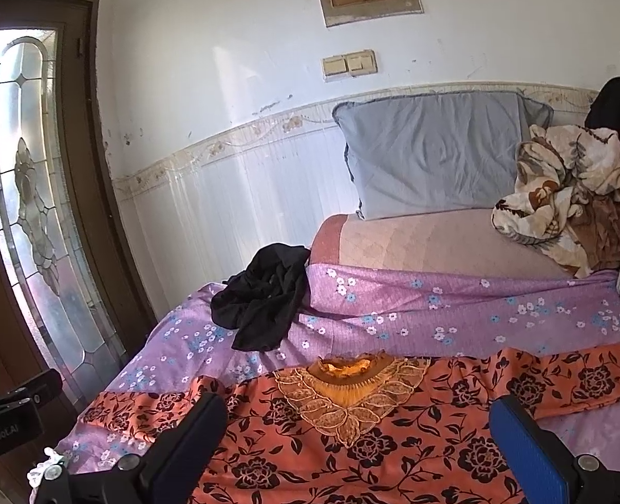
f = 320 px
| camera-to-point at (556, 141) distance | 24.8 inches |
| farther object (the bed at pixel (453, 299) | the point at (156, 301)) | The point at (156, 301) |
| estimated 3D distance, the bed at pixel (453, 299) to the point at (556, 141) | 21.3 inches |
